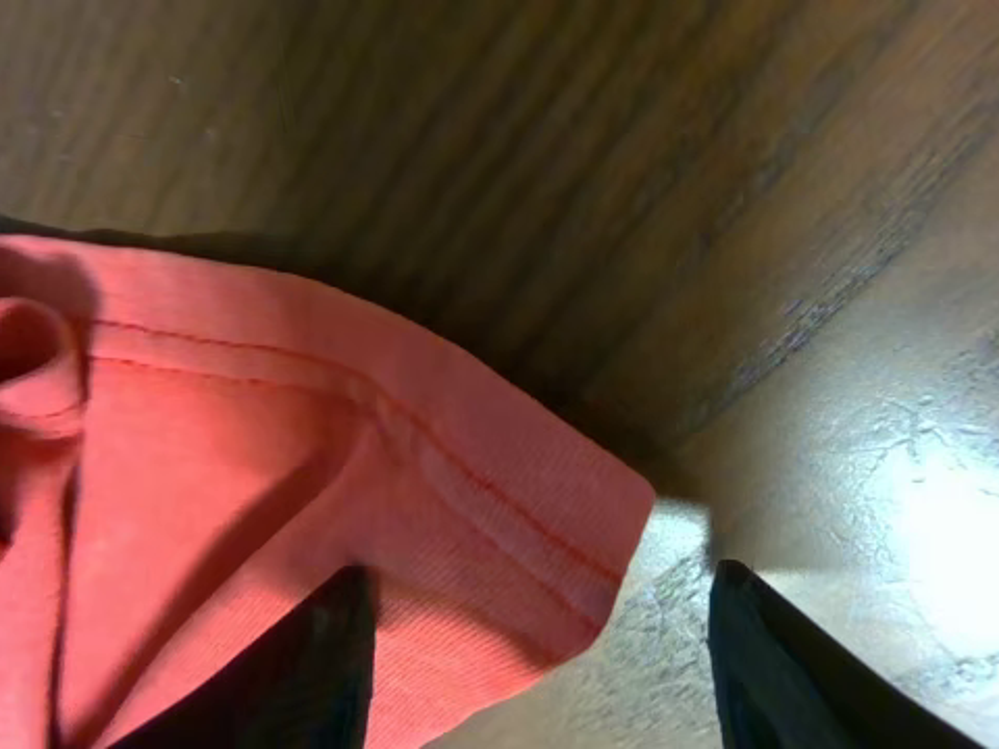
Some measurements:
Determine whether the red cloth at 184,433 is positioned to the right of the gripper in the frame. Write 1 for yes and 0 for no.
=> 0
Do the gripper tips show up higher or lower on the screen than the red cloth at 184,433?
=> lower
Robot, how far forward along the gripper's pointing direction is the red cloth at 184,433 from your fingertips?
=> approx. 0.9 inches
